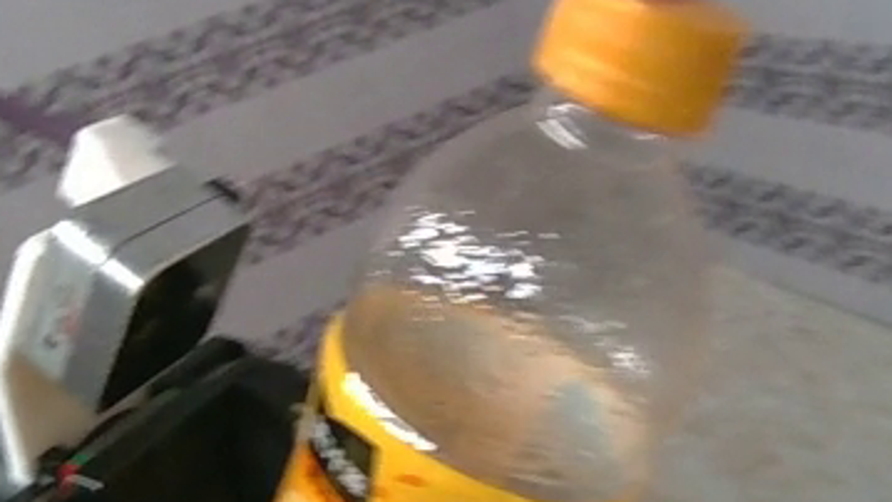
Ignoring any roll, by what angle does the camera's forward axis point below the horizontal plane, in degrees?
About 25 degrees
